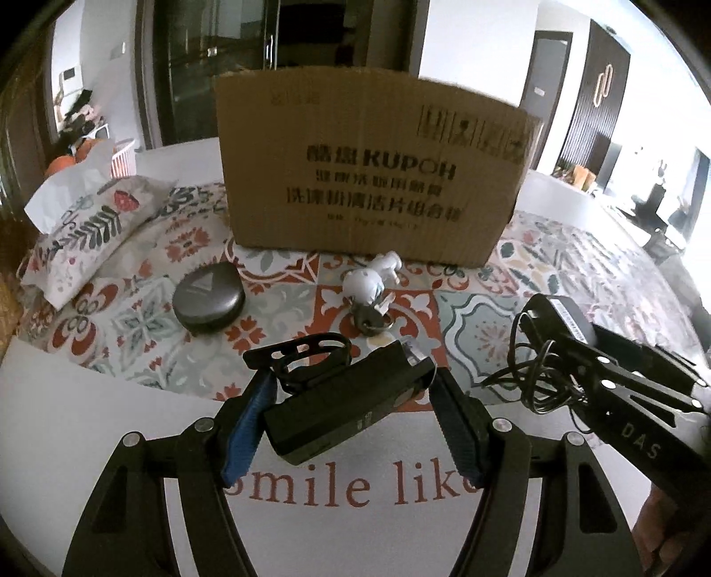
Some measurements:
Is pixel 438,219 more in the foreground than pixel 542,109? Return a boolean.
True
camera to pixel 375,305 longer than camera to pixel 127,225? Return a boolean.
False
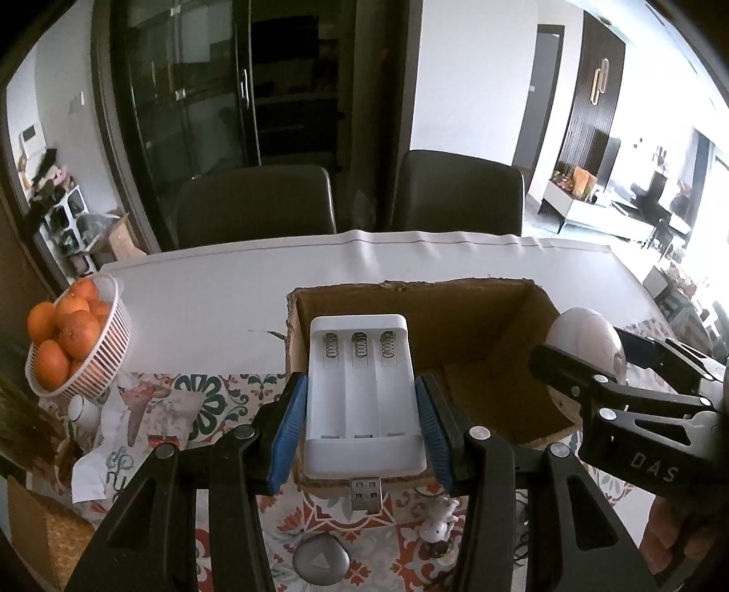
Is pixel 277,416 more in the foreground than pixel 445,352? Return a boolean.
True
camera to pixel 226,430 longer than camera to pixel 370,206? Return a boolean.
False
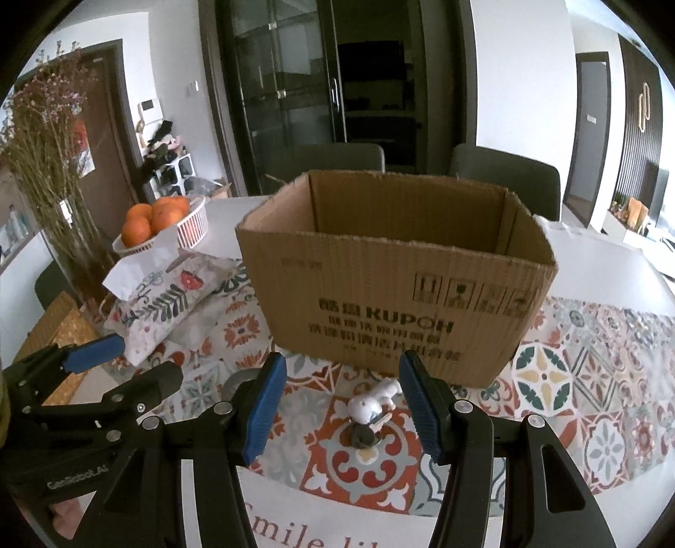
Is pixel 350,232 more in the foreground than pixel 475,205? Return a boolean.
False
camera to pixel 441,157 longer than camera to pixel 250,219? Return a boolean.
True
